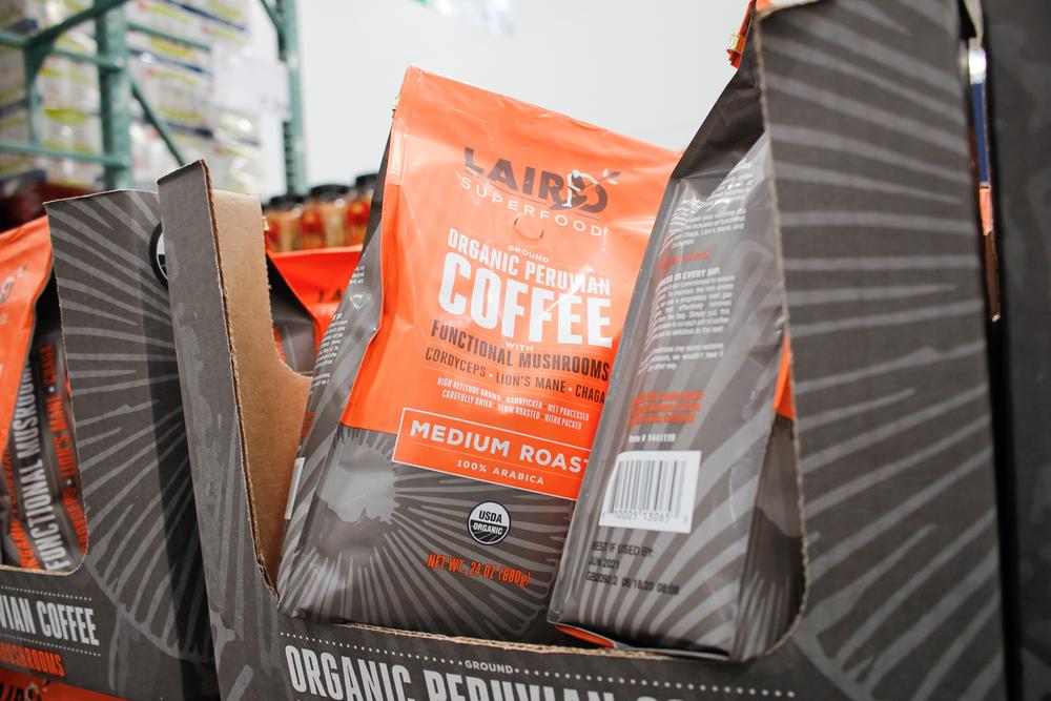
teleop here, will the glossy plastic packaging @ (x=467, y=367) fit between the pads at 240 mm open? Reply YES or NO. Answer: YES.
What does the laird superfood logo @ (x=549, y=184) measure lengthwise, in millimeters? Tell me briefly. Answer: Best guess, 75 mm.
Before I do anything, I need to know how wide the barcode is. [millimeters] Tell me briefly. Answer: 42 mm wide.
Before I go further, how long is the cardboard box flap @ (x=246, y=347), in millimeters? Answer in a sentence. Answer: It comes to about 215 mm.
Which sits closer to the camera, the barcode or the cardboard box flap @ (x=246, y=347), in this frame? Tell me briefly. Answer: Going with the barcode.
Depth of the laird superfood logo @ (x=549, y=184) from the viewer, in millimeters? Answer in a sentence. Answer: It's 636 mm away.
